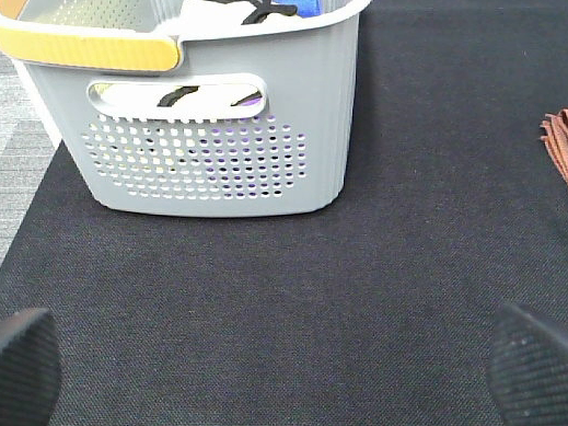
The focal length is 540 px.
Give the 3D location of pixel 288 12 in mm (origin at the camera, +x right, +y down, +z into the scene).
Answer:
(4, -200, 537)

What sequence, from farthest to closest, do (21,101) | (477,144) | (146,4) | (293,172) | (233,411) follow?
(21,101) → (146,4) → (477,144) → (293,172) → (233,411)

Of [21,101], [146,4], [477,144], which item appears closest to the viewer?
[477,144]

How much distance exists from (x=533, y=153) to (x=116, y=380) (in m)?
0.390

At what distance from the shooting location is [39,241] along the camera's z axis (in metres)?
0.448

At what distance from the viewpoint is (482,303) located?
39.3 centimetres

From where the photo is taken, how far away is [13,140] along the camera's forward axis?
152.5 centimetres

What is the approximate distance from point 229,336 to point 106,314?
9.4 centimetres

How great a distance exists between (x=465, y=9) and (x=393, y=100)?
19.2cm

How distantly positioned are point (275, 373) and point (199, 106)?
0.189 meters

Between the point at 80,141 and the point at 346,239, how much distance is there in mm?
214

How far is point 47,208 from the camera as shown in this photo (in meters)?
0.471

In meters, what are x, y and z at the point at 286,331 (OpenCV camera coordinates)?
(0.001, 0.084, 0.385)

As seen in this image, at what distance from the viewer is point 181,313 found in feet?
1.303

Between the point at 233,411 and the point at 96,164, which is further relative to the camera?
the point at 96,164

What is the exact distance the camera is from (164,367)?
0.372 m

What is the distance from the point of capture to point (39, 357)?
109mm

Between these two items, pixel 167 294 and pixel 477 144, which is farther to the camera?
pixel 477 144

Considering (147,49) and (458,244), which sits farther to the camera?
(458,244)

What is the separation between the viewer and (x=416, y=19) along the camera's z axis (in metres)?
0.629

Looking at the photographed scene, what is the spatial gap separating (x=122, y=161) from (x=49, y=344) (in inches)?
11.88

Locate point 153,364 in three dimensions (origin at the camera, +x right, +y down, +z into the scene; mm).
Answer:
(-90, 104, 373)

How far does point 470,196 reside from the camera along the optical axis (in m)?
0.455
